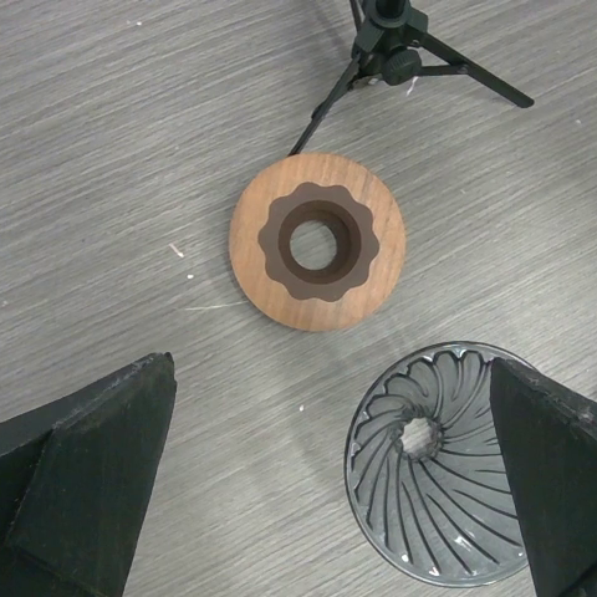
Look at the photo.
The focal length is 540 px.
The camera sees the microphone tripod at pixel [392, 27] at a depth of 0.27 metres.
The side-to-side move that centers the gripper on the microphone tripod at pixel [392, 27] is 0.03 metres to the right.
